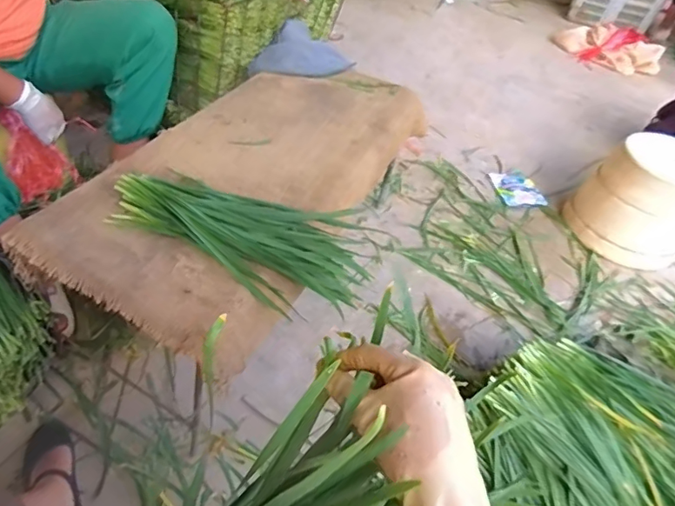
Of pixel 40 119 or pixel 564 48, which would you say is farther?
pixel 564 48

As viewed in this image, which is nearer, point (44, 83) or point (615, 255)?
point (44, 83)

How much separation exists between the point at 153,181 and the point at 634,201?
3.982ft

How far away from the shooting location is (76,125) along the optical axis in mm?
1422

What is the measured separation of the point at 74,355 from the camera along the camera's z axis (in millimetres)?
934

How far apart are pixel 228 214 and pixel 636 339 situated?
1.01 metres

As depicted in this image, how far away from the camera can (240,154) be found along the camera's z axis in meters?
0.93

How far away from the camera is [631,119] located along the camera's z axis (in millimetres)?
2153

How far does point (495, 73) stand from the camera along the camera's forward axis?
2.27 m

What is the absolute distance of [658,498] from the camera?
92.1 cm

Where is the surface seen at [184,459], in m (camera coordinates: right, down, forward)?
(-0.267, 0.357, 0.849)

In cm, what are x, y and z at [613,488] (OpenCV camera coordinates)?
(44.0, 38.2, 90.8)

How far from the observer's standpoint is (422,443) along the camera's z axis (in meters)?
0.30

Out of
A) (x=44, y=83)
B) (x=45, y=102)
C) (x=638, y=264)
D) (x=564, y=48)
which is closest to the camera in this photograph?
(x=45, y=102)

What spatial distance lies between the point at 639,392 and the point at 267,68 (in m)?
1.03

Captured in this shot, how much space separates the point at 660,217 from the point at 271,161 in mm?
1040

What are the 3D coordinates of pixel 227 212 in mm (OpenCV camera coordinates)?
(-169, -62, 748)

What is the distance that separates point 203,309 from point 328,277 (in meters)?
0.19

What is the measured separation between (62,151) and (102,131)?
38.5 cm

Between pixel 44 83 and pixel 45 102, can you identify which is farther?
pixel 44 83

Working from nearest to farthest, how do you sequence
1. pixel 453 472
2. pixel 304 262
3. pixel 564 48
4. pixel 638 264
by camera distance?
pixel 453 472, pixel 304 262, pixel 638 264, pixel 564 48

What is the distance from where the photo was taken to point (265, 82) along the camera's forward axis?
3.740 ft

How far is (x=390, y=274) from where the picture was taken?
1274mm
